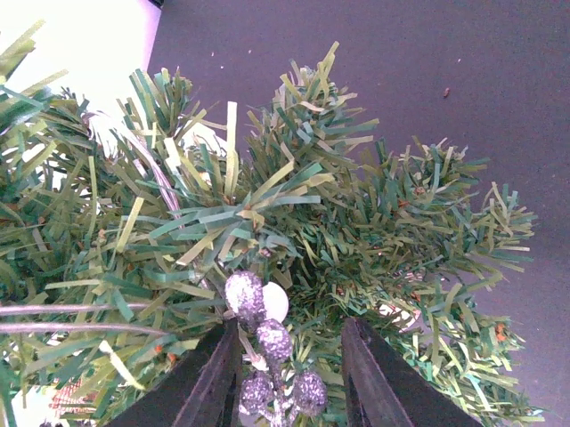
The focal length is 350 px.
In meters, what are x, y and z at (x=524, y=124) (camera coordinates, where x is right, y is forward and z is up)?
(0.227, 0.323, 0.084)

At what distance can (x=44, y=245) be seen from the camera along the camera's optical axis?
0.099m

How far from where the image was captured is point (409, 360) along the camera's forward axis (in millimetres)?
145

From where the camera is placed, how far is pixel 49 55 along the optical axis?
2.017ft

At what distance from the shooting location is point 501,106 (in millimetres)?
335

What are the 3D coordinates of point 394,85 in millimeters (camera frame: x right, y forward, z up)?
(131, 400, 149)

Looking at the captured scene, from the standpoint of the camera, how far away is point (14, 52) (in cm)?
8.1

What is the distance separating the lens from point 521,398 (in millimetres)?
176

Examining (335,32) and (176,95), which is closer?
(176,95)

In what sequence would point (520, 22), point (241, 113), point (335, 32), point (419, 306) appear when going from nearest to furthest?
point (419, 306), point (520, 22), point (335, 32), point (241, 113)

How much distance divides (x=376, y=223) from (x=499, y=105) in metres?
0.292

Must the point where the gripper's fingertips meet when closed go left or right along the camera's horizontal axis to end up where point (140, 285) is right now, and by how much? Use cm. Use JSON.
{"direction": "left", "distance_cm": 3.7}

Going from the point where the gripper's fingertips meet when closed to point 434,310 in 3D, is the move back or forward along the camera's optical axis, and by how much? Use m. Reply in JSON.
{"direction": "forward", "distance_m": 0.023}

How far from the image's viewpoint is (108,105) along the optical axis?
709 millimetres

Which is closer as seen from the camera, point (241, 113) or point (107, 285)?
point (107, 285)

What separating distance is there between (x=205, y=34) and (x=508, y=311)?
61.0cm

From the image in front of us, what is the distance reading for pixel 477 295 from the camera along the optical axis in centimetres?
32.2

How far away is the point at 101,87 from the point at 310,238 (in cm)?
70.5

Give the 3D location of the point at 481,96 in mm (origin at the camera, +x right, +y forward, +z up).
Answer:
(201, 347, 119)

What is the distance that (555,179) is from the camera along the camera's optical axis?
0.303 metres

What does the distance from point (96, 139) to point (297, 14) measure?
45.3cm

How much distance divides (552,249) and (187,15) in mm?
679

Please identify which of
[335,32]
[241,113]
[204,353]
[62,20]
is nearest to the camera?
[204,353]

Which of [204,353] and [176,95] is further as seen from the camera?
[176,95]

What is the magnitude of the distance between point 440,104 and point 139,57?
648mm

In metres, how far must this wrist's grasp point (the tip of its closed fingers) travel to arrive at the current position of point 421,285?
0.068

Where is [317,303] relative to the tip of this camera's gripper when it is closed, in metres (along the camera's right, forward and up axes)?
(0.015, 0.079, -0.012)
